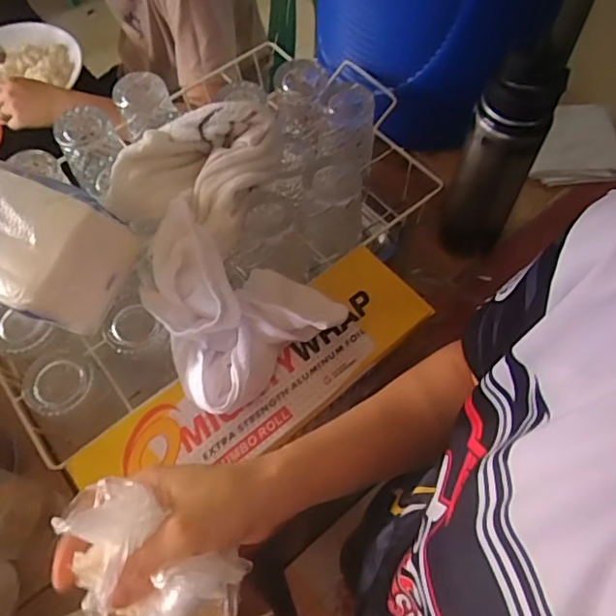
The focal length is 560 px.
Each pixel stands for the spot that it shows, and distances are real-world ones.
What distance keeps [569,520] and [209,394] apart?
0.315 meters

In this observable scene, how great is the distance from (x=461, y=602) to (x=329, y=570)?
1.092 metres

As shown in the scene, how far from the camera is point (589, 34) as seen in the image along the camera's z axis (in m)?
1.363

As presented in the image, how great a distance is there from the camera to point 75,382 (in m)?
0.497

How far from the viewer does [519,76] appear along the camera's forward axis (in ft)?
1.641

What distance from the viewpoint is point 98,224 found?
452 millimetres

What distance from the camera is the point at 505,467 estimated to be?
26.3cm

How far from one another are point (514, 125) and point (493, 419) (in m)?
0.328

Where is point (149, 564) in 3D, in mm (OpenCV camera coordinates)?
(-90, 145, 315)

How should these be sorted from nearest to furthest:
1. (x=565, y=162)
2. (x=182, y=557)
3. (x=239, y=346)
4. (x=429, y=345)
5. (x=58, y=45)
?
(x=182, y=557)
(x=239, y=346)
(x=429, y=345)
(x=565, y=162)
(x=58, y=45)

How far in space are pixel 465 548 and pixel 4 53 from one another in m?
1.088

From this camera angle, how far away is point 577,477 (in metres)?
0.229

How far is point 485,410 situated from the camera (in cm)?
31.6

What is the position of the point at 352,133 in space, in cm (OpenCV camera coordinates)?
(4.8, -19.2, 60.9)

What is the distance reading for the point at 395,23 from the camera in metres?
0.694

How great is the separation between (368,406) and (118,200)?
0.981ft

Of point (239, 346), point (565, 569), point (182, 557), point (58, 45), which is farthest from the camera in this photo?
point (58, 45)

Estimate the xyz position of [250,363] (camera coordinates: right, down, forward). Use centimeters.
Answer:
(-5.1, 4.9, 49.3)

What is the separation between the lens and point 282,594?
0.750 metres

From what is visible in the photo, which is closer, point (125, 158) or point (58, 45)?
point (125, 158)

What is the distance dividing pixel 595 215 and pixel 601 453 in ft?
0.340

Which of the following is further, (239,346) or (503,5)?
(503,5)

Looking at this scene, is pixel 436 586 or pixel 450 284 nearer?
pixel 436 586
